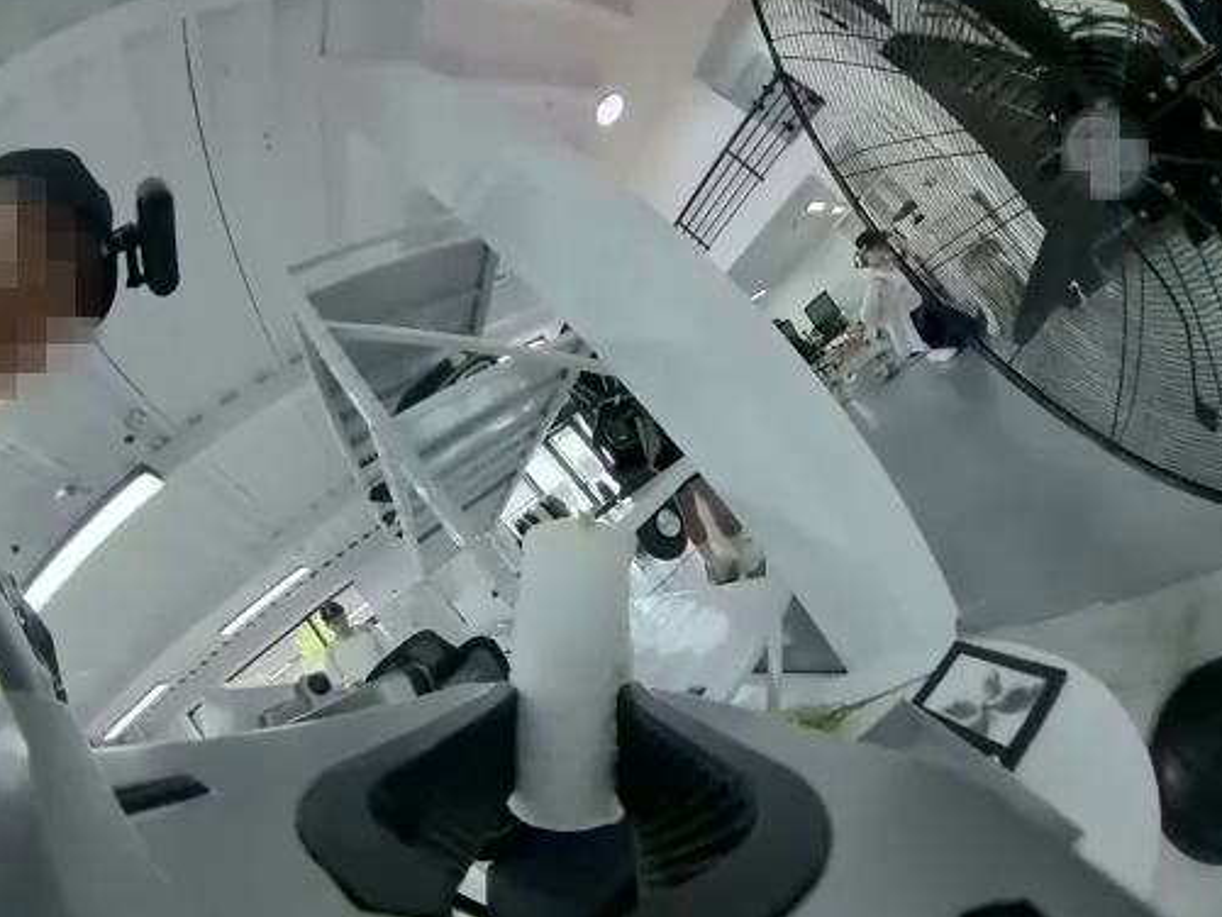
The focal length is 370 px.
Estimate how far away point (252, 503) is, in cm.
248.2
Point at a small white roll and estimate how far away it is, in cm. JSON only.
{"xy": [571, 606], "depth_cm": 10.6}
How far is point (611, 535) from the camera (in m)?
0.114
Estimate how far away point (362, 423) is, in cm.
117.2
